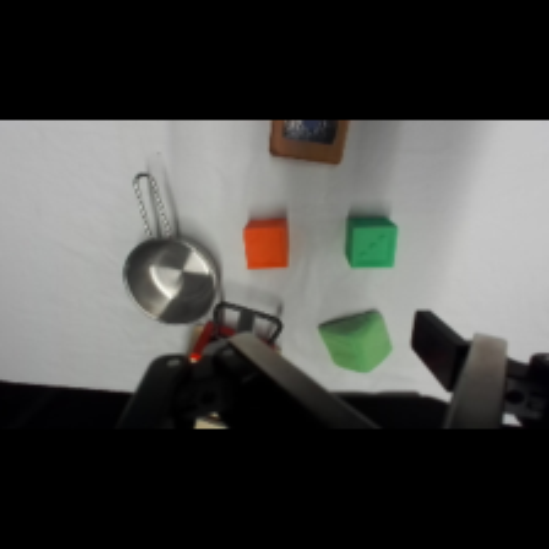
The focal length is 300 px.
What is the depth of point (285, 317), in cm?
48.5
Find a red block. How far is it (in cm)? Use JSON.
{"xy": [268, 243], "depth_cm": 39.1}
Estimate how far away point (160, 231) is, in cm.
44.4
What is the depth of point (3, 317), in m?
0.519
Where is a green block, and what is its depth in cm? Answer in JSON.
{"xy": [363, 341], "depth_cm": 44.5}
